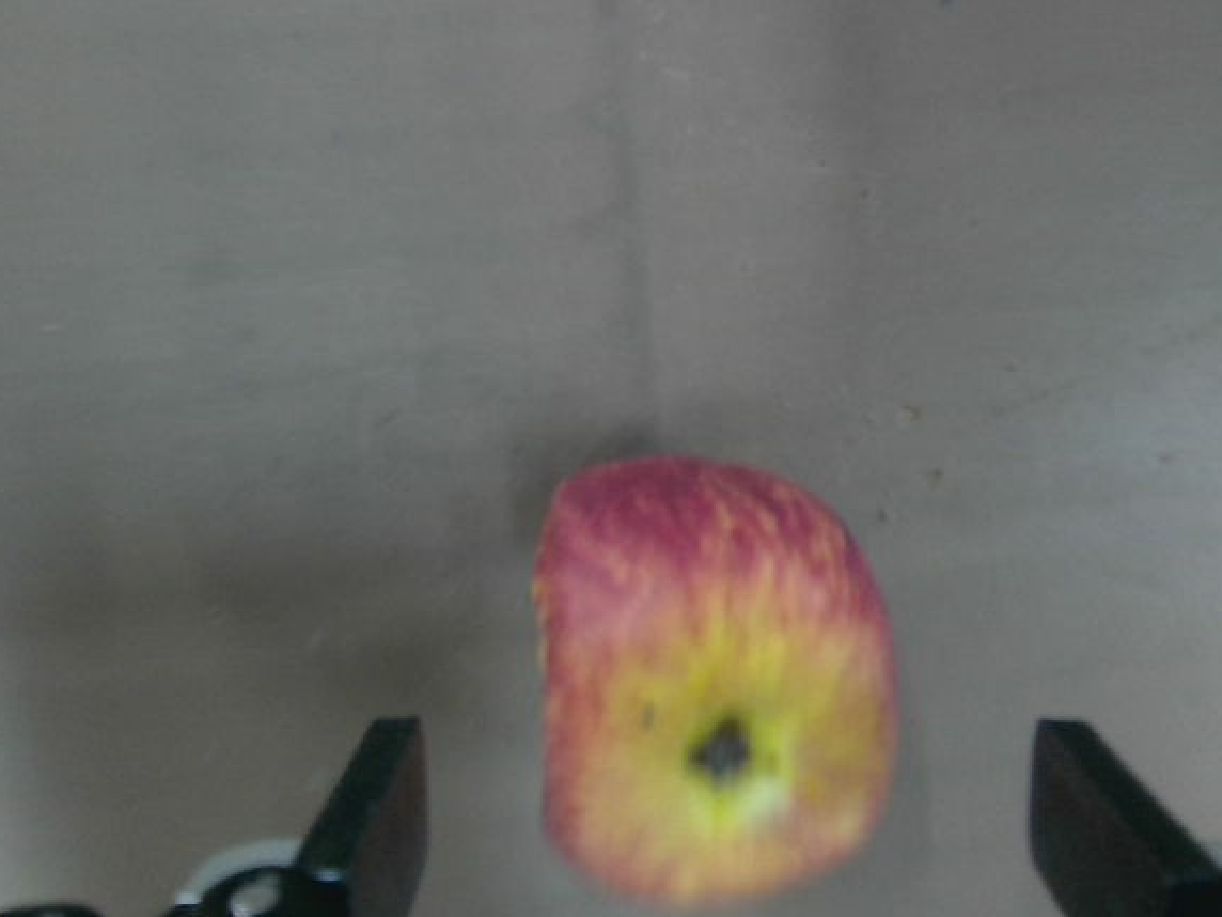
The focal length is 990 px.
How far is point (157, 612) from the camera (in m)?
0.222
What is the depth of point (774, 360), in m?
0.225
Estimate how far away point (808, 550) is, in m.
0.185
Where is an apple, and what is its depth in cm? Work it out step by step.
Location: (721, 659)
Edges: (545, 689), (891, 672)
Apparent size = √((891 − 545)² + (689 − 672)²) = 346 px
True size ≈ 6.6 cm
Distance = focal length × true size ÷ apparent size = 990 × 6.6 ÷ 346 = 18.9 cm
